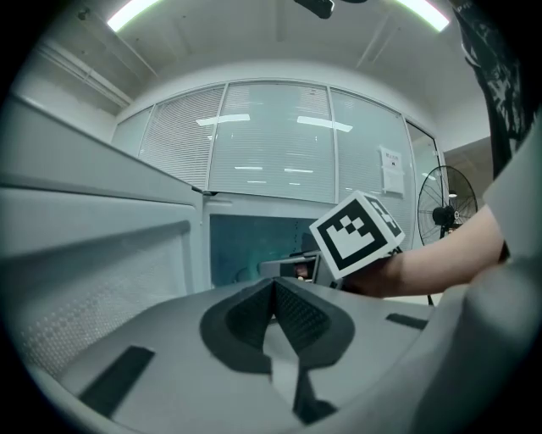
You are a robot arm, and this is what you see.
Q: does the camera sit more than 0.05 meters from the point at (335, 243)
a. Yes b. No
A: a.
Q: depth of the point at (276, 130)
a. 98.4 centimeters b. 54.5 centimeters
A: a.
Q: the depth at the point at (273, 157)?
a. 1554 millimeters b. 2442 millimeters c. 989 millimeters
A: c.
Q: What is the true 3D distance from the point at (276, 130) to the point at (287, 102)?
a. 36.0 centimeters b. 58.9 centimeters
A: a.
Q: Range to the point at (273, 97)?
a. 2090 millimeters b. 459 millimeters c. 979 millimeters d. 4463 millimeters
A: c.
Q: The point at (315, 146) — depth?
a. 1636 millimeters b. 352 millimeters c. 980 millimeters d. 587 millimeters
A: c.
